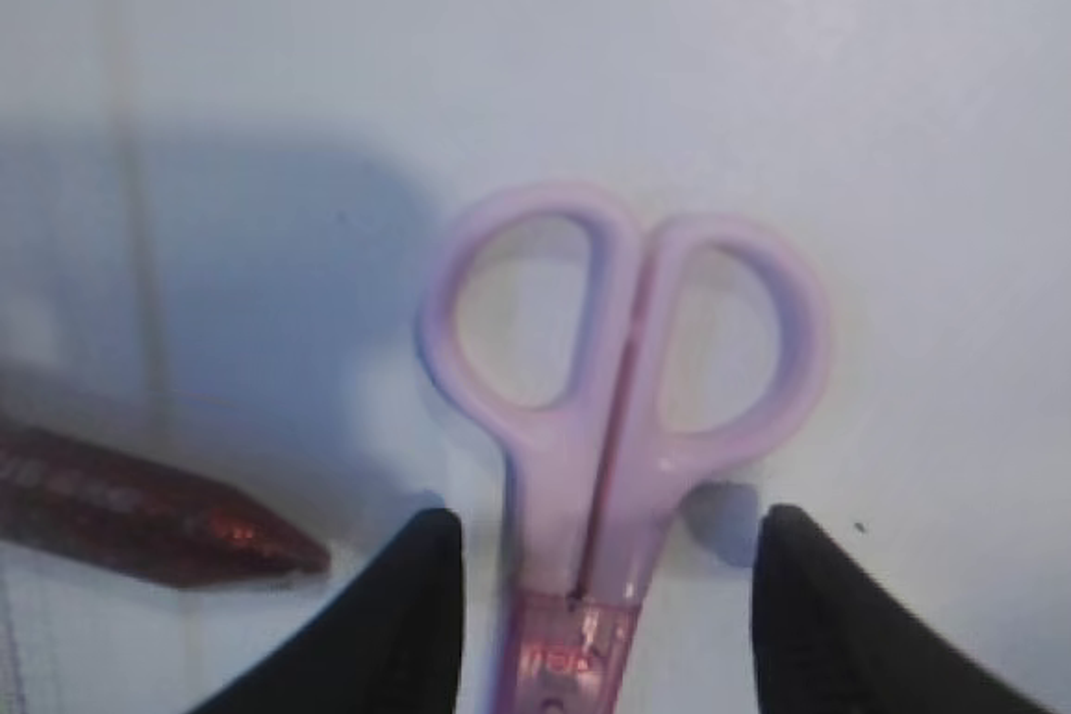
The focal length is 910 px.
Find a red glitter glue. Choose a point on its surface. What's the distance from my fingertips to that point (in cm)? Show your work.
Where the fingertips would meet: at (610, 570), depth ≈ 12.0 cm
Red glitter glue: at (130, 509), depth ≈ 11.1 cm
Forward = object depth − fingertip depth = 11.1 − 12.0 = -0.9 cm
Right of the fingertips ≈ -5.8 cm
Down from the fingertips ≈ -1.0 cm
Distance = √(forward² + right² + down²) = √((-0.9)² + (-5.8)² + (-1.0)²) = 6.0 cm
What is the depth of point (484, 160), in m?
0.115
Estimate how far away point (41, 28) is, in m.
0.108
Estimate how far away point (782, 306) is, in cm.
12.2
